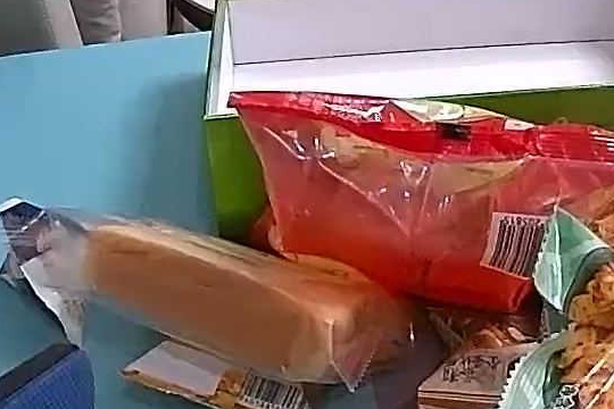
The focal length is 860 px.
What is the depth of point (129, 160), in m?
0.433
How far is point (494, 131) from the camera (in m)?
0.256
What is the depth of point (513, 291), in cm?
26.7
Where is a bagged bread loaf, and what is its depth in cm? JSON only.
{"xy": [282, 319], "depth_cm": 24.7}
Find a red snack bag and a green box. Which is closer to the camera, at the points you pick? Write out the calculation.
Red snack bag: at (428, 197), depth ~ 25.2 cm
Green box: at (604, 38), depth ~ 54.6 cm
Depths: 25.2 < 54.6
Answer: red snack bag
